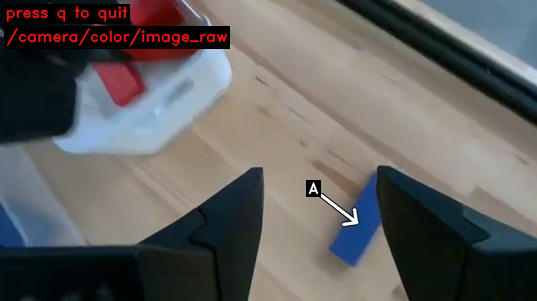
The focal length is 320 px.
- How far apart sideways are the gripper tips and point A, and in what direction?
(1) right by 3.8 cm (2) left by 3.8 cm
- (1)
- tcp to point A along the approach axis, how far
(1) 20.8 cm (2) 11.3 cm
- (2)
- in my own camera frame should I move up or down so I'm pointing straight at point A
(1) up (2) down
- (2)
